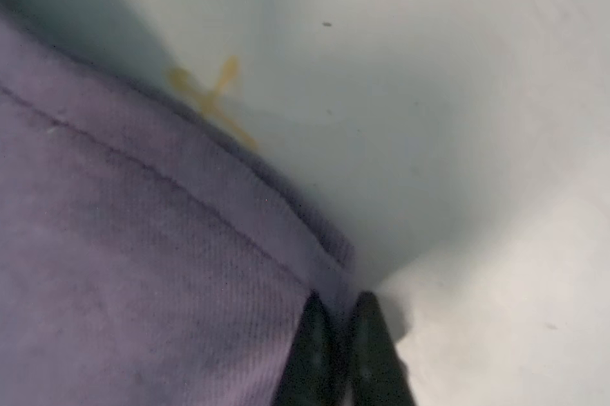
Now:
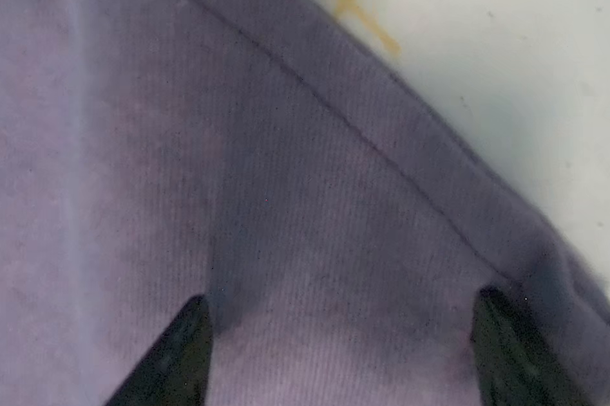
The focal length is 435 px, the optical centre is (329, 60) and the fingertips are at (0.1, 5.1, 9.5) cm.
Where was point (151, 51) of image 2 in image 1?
[27, 175]
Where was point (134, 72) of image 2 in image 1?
[15, 194]
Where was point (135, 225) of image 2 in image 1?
[38, 325]
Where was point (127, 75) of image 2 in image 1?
[10, 197]
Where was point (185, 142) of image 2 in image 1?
[71, 254]
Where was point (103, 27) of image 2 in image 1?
out of view
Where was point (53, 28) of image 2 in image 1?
out of view
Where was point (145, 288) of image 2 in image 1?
[54, 380]
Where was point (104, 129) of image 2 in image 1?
out of view
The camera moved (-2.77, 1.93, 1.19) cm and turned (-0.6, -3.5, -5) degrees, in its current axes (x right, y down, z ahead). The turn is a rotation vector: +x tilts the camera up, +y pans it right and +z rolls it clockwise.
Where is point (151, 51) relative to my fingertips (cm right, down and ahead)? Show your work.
Same point in image 1: (27, 175)
Lens distortion: small
Corrected for the turn = (27, 175) rotated by (0.6, 3.5, 5) degrees = (57, 141)
Parallax in x = 57 − 151 = -94 px
Pixels from centre = 57 − 329 = -272 px
Depth = (focal length × move right − pixels from centre × move ahead) / parallax = (435 × (-2.77) − (-272) × 1.19) / (-94) = (-1204.95 − (-323.68)) / (-94) = -881.27 / (-94) = 9.4 cm
Right of the camera = (x − centre x) × depth / focal length = (151 − 329) × 9.4 / 435 = -3.8 cm
Down from the camera = (y − centre y) × depth / focal length = (51 − 60) × 9.4 / 435 = -0.2 cm
From the fingertips = (right, down, depth) − fingertips = (-3.8, -0.2, 9.4) − (0.1, 5.1, 9.5) = (-3.9, -5.3, -0.1) cm
Between the fingers? no
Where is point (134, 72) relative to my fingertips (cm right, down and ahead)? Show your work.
Same point in image 1: (15, 194)
Lens distortion: small
Corrected for the turn = (15, 194) rotated by (0.6, 3.5, 5) degrees = (45, 158)
Parallax in x = 45 − 134 = -89 px
Pixels from centre = 45 − 329 = -284 px
Depth = (focal length × move right − pixels from centre × move ahead) / parallax = (435 × (-2.77) − (-284) × 1.19) / (-89) = (-1204.95 − (-337.96)) / (-89) = -866.99 / (-89) = 9.7 cm
Right of the camera = (x − centre x) × depth / focal length = (134 − 329) × 9.7 / 435 = -4.3 cm
Down from the camera = (y − centre y) × depth / focal length = (72 − 60) × 9.7 / 435 = 0.3 cm
From the fingertips = (right, down, depth) − fingertips = (-4.3, 0.3, 9.7) − (0.1, 5.1, 9.5) = (-4.4, -4.8, 0.2) cm
Between the fingers? no
